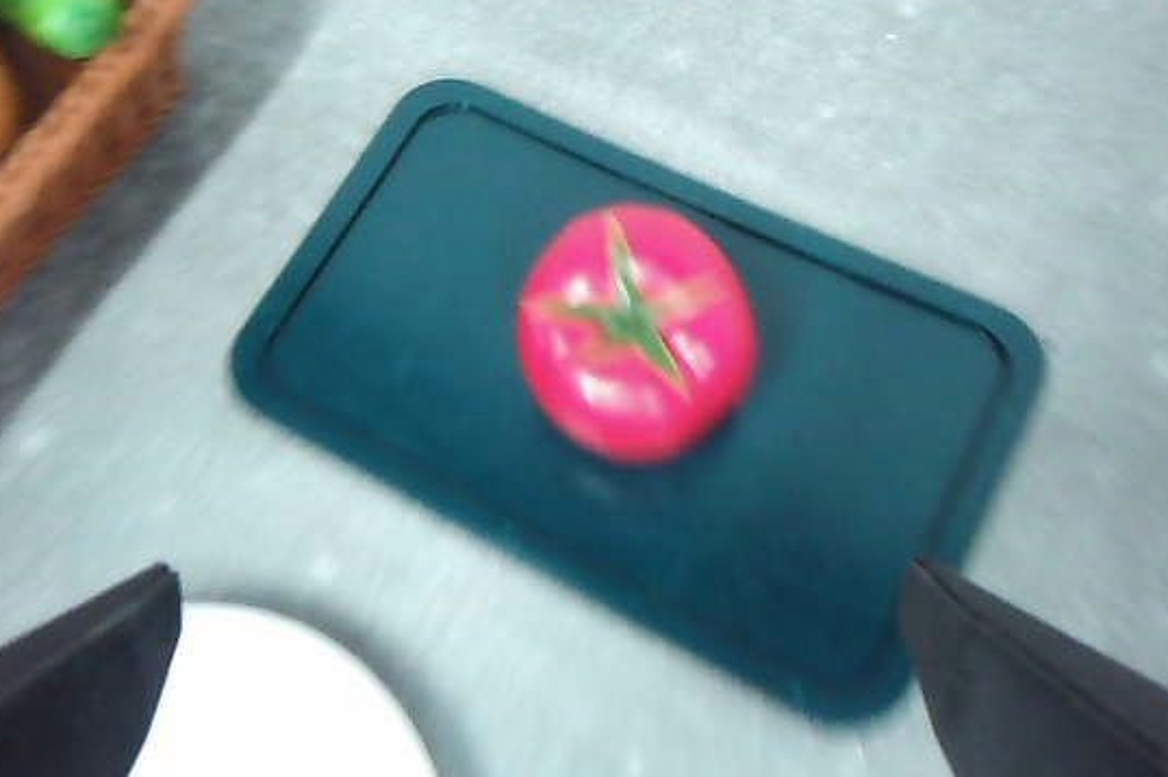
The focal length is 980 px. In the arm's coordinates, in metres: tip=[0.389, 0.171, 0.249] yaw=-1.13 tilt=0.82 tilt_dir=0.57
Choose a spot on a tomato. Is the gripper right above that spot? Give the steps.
Tomato: at (637, 330)
Going straight down, the gripper lands at: (627, 734)
Gap right in the image ≈ 0.009 m
Gap up in the image ≈ 0.106 m
Image right, in the arm's axes = (cos(yaw), sin(yaw)) = (cos(-1.13), sin(-1.13)) = (0.427, -0.904)
Image up, in the arm's axes = (-sin(yaw), cos(yaw)) = (0.904, 0.427)
Move = gap right * image right + gap up * image up = 0.009 * (0.427, -0.904) + 0.106 * (0.904, 0.427) = (0.100, 0.037) m
Goal = tip + move = (0.389, 0.171) + (0.100, 0.037) = (0.489, 0.208) m
Length of the move = sqrt(0.100^2 + 0.037^2) = 0.107 m
Lined up (within 0.02 m)? 0.107 >= 0.02, so no
